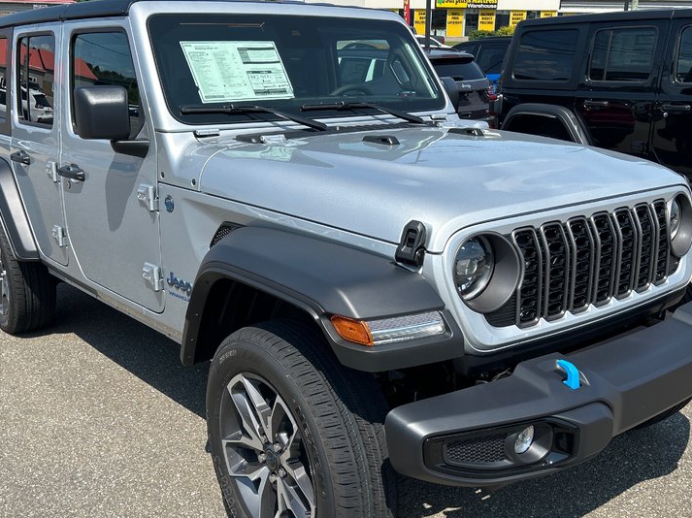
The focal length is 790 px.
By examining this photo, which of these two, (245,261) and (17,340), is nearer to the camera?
(245,261)

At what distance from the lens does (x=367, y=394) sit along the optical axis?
2404mm

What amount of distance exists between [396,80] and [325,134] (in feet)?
2.68

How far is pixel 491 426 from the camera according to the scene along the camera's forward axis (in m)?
2.15

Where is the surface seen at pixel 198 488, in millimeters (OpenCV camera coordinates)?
(-636, 988, 3331)

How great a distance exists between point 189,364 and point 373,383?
0.89m

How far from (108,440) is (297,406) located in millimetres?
1735

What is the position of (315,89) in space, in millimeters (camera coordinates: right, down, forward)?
(-142, -794, 3743)

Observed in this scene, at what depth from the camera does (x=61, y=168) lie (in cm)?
404

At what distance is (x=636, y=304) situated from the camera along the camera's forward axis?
282 centimetres

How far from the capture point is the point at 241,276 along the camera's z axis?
2.55 m

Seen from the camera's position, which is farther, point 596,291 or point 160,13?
point 160,13

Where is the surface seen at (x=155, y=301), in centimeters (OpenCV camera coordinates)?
(-85, 19, 349)

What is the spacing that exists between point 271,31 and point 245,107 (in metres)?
0.48

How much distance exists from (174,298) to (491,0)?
202ft

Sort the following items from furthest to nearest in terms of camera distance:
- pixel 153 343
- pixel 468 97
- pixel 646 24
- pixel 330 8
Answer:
pixel 468 97 → pixel 646 24 → pixel 153 343 → pixel 330 8

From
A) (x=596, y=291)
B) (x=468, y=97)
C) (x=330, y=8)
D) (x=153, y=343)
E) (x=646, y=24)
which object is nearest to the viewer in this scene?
(x=596, y=291)

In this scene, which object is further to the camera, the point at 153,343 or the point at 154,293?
the point at 153,343

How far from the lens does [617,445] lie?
3680mm

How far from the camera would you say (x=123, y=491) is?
3326 millimetres

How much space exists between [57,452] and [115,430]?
0.30 metres

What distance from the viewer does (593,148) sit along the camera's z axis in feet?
11.1

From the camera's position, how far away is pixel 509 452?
225 centimetres
